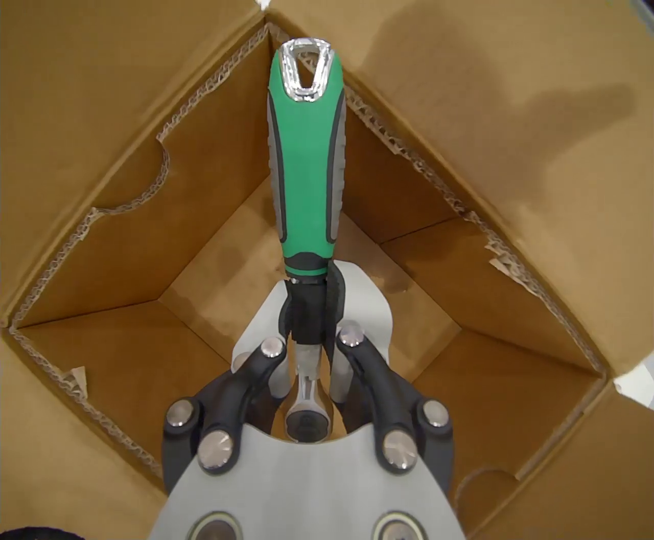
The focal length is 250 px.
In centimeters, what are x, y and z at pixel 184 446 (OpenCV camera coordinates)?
(-3.4, 4.3, 5.9)

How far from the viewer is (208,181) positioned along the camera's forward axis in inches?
7.26

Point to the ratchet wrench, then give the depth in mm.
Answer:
[307,169], 88 mm

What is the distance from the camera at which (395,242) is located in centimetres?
24.0

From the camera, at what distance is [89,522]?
117mm

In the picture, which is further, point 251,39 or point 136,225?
point 136,225

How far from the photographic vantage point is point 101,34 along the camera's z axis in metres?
0.083

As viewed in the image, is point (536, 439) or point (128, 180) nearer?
point (128, 180)

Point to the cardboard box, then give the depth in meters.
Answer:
(511, 128), 0.111 meters

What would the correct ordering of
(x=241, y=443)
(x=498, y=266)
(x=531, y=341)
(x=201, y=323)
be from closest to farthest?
1. (x=241, y=443)
2. (x=498, y=266)
3. (x=531, y=341)
4. (x=201, y=323)

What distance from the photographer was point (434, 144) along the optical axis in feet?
0.391

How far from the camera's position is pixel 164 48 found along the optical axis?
100 millimetres

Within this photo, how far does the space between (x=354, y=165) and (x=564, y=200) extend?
0.124m

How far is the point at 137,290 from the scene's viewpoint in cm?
22.1

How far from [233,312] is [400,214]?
20.7 cm

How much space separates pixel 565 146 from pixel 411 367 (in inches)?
9.91

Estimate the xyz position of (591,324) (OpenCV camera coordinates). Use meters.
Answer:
(0.152, 0.030, 0.130)

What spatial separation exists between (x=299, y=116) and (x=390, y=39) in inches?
2.98

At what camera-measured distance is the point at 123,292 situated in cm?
20.4
